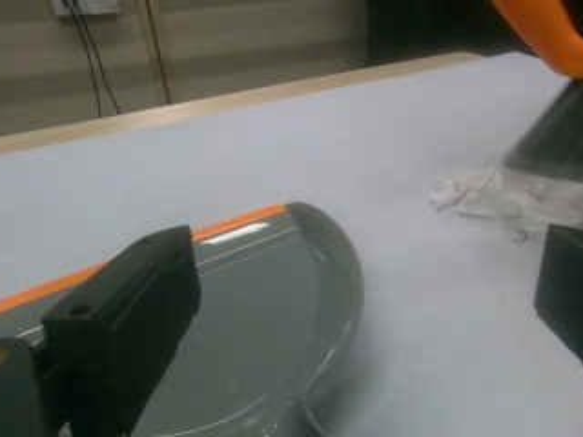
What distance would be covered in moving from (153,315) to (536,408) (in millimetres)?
173

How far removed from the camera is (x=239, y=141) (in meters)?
0.379

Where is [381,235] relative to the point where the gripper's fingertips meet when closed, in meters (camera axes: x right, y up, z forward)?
(0.041, -0.004, 0.150)

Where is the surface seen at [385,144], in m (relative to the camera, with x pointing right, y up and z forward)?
(0.089, 0.070, 0.368)

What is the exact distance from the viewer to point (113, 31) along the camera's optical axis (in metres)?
1.277

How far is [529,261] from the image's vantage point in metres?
0.237

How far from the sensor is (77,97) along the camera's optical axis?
1304 mm

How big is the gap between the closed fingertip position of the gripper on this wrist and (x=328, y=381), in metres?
0.096

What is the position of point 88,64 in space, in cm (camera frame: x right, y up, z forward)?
(-62.3, 47.5, 127.7)

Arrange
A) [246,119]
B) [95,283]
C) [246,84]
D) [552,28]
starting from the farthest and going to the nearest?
[246,84]
[246,119]
[552,28]
[95,283]

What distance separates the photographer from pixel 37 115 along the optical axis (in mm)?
1274

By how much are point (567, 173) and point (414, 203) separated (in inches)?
4.18

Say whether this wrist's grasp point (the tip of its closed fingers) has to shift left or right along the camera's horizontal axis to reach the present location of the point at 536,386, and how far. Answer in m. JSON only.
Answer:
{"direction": "right", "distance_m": 0.093}

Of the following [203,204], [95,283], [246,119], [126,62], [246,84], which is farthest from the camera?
[246,84]

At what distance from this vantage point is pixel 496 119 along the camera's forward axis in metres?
0.413

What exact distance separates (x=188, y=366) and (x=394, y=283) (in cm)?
11.9

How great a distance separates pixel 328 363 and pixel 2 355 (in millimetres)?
148

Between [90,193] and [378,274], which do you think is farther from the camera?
[90,193]

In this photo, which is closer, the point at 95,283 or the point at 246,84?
the point at 95,283

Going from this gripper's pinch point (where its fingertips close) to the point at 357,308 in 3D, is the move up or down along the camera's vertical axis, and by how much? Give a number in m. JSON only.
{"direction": "down", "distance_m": 0.041}

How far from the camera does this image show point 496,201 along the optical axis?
286 millimetres

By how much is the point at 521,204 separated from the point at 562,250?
23.9cm

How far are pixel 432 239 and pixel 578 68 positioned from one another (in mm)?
127

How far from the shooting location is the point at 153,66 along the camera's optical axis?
1390 mm

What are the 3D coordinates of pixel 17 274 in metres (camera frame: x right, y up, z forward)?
(-0.159, -0.033, 0.246)

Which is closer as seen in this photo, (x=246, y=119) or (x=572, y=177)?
(x=572, y=177)

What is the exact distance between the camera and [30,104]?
1250 mm
